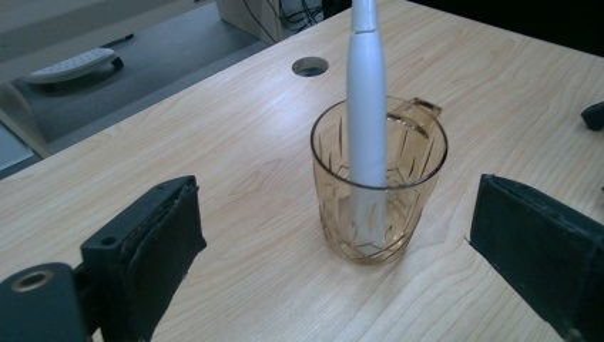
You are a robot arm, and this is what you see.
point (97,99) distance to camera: 1.467 m
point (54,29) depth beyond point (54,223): 0.740 m
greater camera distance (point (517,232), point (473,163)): point (473,163)
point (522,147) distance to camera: 0.293 m
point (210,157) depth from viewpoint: 0.319 m
